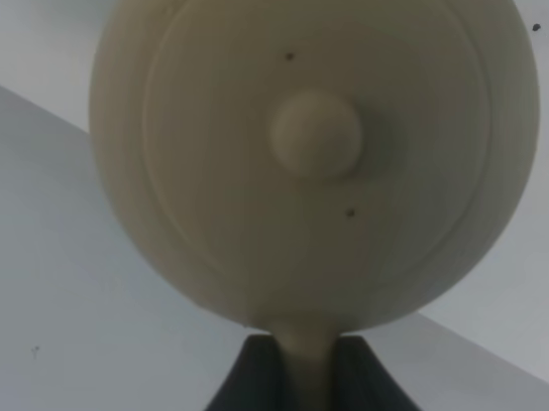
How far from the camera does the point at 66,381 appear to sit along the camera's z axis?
351 mm

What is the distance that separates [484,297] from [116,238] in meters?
0.206

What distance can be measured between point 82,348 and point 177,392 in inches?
2.38

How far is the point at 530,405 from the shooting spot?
403 millimetres

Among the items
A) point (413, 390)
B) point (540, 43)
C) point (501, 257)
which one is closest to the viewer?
point (540, 43)

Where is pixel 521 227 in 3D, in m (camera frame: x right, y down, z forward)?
(0.116, 0.010, 0.288)

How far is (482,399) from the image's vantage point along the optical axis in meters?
0.398

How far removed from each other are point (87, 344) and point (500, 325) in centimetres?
23.8

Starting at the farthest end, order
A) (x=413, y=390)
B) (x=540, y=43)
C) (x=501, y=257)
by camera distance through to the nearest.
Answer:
(x=413, y=390) > (x=501, y=257) > (x=540, y=43)

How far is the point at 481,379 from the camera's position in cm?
39.5

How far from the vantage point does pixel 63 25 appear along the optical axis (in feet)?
0.861

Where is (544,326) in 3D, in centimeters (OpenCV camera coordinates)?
(15.5, 7.0, 35.3)

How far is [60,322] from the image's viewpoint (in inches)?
13.55

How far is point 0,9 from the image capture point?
263mm

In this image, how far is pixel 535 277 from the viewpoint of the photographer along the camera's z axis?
31.5cm

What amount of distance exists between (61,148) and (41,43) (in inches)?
2.52

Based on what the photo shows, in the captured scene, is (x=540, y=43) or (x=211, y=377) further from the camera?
(x=211, y=377)

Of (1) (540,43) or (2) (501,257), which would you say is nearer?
(1) (540,43)

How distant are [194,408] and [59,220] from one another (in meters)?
0.136

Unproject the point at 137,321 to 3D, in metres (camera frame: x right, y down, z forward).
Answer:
(-0.077, 0.066, 0.352)

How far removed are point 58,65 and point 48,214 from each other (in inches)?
3.38

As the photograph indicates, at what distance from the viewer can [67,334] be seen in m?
0.346
